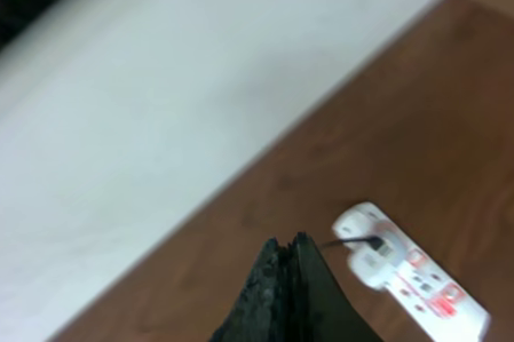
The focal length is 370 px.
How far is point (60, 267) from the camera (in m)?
0.574
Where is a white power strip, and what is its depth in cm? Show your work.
Pixel: (396, 268)
Edge pixels: (394, 296), (430, 258)
Size in pixels = √((430 − 394)² + (296 − 258)²) = 52 px
Real size ≈ 6.5 cm
Depth = focal length × real size ÷ size in pixels = 370 × 6.5 ÷ 52 = 46.2 cm
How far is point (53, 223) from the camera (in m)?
0.522
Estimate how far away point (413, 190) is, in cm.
53.3
